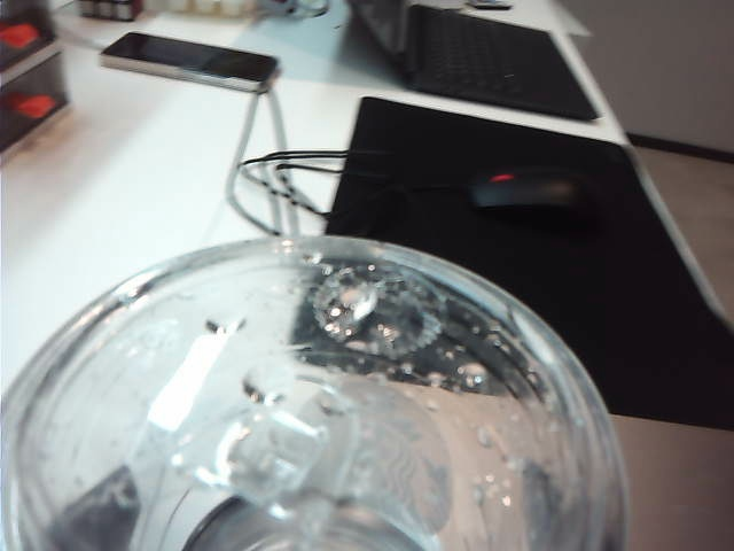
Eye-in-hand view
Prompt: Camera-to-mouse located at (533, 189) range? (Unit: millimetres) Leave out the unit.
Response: 403

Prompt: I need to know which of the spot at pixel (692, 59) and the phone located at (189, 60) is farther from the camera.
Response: spot at pixel (692, 59)

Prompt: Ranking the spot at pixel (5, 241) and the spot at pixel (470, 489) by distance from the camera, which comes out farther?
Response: spot at pixel (5, 241)

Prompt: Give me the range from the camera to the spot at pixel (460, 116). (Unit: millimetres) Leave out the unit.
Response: 537

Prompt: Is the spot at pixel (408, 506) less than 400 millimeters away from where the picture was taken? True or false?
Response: true

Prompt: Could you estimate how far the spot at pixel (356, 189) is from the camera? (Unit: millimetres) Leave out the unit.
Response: 404

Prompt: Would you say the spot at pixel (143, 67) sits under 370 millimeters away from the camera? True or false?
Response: false

